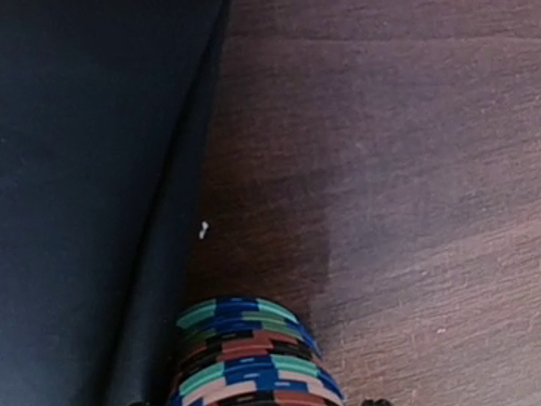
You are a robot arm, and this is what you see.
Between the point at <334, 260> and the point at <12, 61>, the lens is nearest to the point at <12, 61>.
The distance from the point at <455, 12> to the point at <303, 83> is 0.037 m.
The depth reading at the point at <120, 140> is 0.080 m.
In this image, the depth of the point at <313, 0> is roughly 0.091 m.
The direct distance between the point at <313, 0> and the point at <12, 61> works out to 0.056 m.
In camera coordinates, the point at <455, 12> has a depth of 0.096 m.
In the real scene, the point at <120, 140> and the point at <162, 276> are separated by 0.027 m, point to point.
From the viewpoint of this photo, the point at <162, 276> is 0.091 m away.
